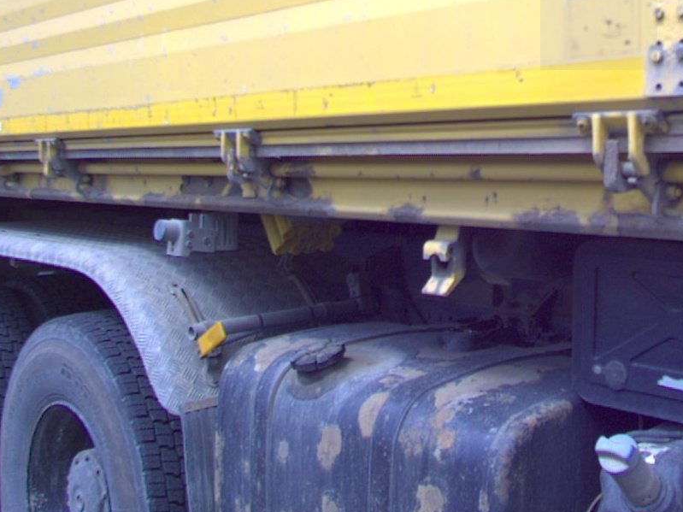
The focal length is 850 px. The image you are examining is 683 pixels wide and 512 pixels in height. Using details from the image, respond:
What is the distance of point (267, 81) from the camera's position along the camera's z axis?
1.96 meters

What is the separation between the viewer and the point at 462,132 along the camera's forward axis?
55.6 inches

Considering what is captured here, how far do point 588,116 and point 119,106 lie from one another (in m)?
1.29

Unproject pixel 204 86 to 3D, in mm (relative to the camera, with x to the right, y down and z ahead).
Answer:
(-323, -397, 2092)

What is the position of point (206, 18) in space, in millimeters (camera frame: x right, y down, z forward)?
(-257, -444, 1664)

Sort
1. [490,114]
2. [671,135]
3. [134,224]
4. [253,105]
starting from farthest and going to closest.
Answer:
[134,224] → [253,105] → [490,114] → [671,135]

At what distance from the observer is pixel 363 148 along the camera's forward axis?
5.17 ft

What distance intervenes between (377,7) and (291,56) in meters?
0.22

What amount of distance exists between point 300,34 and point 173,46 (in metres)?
0.29

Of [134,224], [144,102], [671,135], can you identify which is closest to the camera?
[671,135]

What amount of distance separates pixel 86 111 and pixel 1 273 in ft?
7.54

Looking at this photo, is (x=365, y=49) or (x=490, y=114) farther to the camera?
(x=365, y=49)

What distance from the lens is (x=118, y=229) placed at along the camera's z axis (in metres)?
2.92

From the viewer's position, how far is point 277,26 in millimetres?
1951

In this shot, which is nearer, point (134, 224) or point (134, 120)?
point (134, 120)

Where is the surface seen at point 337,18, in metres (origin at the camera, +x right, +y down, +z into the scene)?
(-0.01, -0.52, 1.90)

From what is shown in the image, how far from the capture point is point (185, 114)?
2207mm

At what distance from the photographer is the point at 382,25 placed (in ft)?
6.11

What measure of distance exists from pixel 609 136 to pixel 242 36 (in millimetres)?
987

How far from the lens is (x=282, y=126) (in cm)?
163

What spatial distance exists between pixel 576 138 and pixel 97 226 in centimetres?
204

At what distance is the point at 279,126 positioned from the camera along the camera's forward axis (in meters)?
1.67

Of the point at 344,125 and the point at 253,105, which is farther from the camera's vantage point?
the point at 344,125
